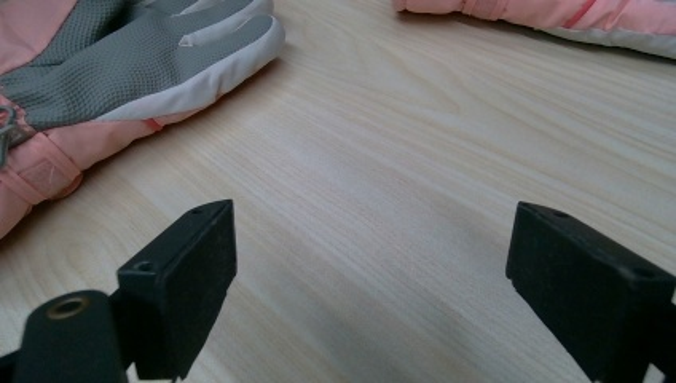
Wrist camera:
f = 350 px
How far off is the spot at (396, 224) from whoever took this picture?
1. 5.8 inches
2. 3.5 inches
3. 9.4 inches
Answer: 1
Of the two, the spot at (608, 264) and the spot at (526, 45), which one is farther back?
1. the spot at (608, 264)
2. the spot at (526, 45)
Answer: 2
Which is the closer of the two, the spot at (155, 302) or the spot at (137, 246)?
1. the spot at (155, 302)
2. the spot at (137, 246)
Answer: 1
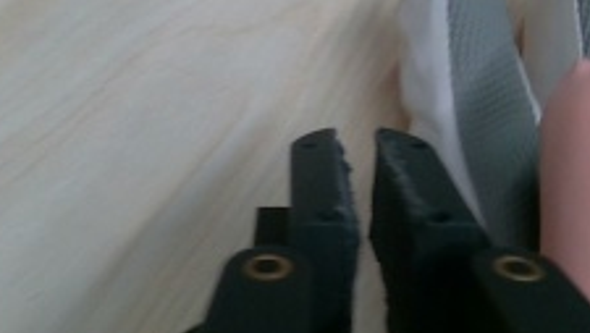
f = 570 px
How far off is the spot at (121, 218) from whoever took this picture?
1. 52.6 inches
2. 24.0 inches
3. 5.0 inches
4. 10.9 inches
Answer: 3
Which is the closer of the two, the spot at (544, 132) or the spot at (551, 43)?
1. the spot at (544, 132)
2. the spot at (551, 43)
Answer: 1
